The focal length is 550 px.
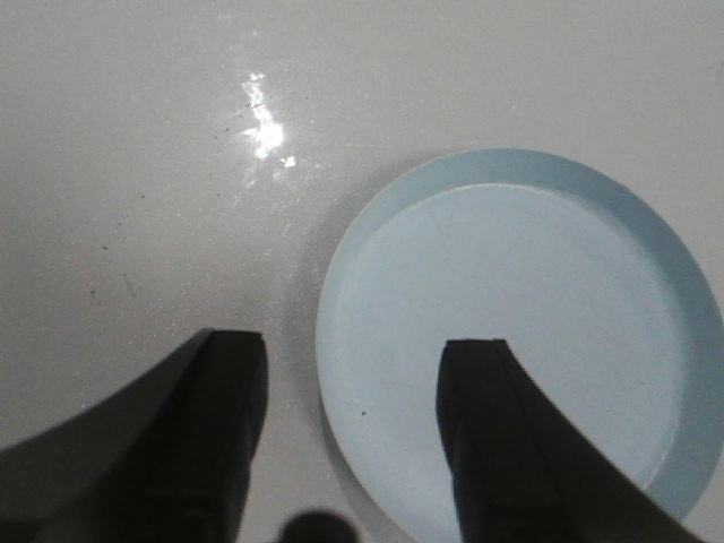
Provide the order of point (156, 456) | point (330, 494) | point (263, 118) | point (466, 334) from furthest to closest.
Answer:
1. point (263, 118)
2. point (466, 334)
3. point (330, 494)
4. point (156, 456)

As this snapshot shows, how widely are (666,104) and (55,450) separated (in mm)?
333

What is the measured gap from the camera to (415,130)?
291 mm

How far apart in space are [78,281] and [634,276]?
0.263m

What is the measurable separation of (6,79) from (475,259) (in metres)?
0.250

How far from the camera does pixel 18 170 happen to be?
265 millimetres

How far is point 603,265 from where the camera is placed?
0.277m

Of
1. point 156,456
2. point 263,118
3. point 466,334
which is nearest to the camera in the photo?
point 156,456

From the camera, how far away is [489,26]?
317 mm

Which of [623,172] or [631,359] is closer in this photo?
[631,359]

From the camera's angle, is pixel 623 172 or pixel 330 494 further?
pixel 623 172

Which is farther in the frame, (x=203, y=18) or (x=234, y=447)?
(x=203, y=18)

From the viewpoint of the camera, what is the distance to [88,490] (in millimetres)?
64

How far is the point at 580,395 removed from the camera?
25.5 centimetres

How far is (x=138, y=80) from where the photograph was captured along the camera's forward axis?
0.285 metres

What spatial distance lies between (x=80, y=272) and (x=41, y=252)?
2.0 cm

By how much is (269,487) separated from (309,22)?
0.774ft

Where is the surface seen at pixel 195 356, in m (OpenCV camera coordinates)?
(-0.030, 0.020, 0.101)

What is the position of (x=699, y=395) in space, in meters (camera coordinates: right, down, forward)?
(0.156, 0.069, 0.259)

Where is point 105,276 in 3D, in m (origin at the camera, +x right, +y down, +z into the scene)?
(-0.116, 0.014, 0.253)

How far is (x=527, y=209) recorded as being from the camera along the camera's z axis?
0.928 feet

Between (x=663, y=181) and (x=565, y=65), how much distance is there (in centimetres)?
8.3

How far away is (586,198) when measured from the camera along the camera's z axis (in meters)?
0.286
